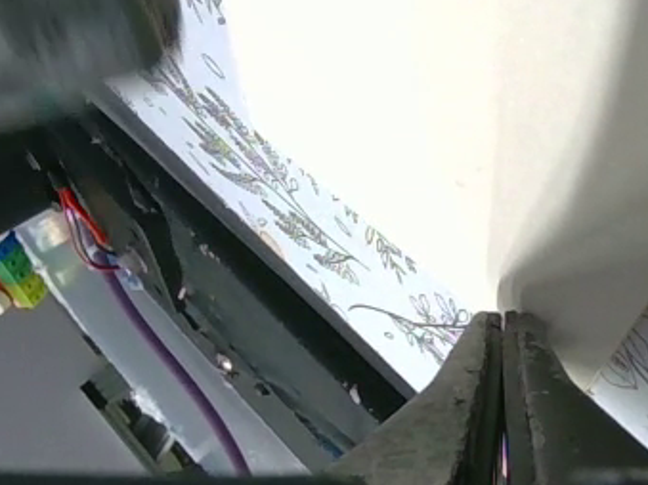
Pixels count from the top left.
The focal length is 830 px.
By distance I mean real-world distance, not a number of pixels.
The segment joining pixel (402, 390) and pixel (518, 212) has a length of 13.1 centimeters.
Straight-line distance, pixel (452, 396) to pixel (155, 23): 5.2 centimeters.
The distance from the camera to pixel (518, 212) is 12.8 centimeters.
